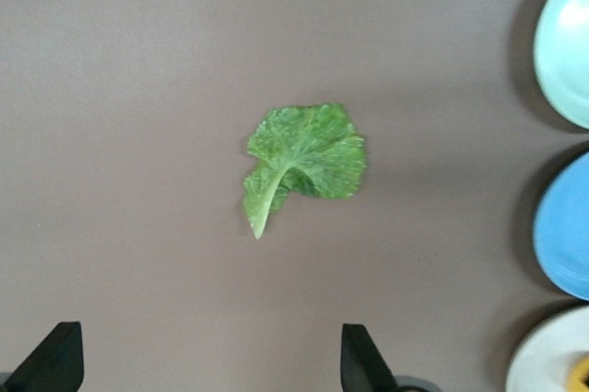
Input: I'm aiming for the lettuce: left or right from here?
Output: right
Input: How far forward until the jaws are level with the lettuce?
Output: 0.340 m
